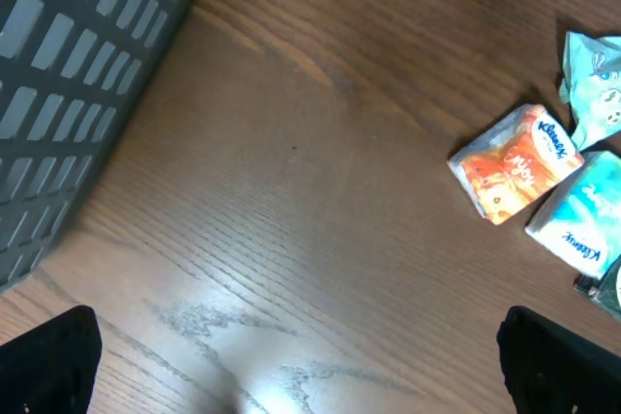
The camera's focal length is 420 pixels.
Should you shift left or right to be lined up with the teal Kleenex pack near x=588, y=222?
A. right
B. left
A
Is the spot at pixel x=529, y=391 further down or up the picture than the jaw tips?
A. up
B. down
B
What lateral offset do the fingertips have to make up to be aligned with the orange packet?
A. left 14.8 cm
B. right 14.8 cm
B
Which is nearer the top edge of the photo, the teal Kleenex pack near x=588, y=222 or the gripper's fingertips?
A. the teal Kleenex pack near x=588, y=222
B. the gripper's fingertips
A
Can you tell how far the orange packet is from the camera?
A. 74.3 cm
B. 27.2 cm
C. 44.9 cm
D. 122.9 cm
B
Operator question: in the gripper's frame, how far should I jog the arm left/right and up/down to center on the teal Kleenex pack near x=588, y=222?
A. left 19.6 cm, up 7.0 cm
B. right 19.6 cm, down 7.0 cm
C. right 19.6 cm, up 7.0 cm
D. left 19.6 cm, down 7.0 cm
B
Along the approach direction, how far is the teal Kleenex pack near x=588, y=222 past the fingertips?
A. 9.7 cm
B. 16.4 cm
B
